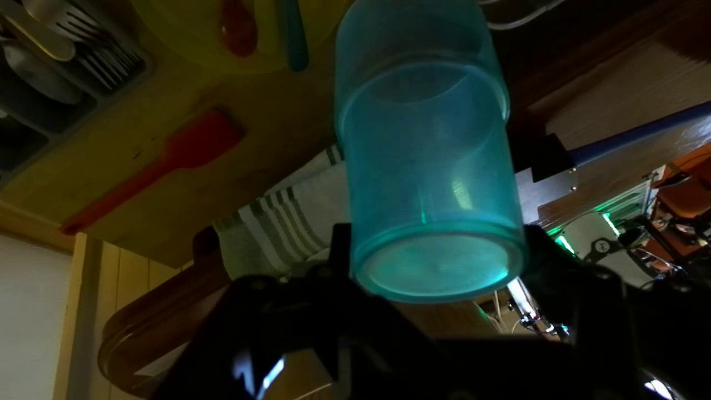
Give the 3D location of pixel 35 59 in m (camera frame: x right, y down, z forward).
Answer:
(-0.266, -0.117, 0.337)

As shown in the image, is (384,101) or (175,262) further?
(175,262)

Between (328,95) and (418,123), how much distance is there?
34.5 centimetres

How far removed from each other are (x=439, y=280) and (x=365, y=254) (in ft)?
0.111

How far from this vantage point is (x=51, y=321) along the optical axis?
1.241 meters

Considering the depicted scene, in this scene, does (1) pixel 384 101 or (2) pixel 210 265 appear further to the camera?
(2) pixel 210 265

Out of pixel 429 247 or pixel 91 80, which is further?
pixel 91 80

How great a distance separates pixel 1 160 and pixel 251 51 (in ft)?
0.828

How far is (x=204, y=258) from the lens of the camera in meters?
0.447

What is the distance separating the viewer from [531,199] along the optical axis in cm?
37.9

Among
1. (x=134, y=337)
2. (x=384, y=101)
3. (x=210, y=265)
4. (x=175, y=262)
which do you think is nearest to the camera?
(x=384, y=101)

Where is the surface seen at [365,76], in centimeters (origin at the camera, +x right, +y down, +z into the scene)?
(0.3, -5.0, 16.2)

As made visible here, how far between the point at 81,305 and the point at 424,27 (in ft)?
2.940

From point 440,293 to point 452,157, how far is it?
0.057 metres

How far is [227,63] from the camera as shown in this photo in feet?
1.313

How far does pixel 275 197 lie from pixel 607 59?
0.318 meters

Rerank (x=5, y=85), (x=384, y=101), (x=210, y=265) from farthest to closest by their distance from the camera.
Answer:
(x=210, y=265) → (x=5, y=85) → (x=384, y=101)

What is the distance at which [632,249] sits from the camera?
138.8cm

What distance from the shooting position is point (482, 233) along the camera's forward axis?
0.437 ft

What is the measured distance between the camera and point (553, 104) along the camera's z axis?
0.366 m

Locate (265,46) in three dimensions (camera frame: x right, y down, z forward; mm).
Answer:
(-91, -152, 401)

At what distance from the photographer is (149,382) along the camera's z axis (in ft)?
1.714

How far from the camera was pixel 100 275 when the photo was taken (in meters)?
0.846
